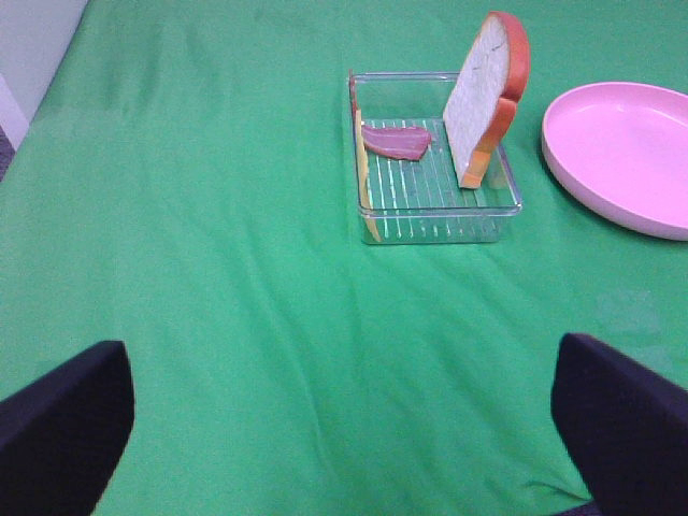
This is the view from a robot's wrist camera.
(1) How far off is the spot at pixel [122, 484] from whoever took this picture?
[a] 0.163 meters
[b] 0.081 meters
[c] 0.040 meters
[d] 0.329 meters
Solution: d
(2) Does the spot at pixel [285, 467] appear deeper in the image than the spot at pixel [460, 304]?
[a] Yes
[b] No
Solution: b
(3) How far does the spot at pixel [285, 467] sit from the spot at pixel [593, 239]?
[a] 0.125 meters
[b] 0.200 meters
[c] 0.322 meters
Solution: c
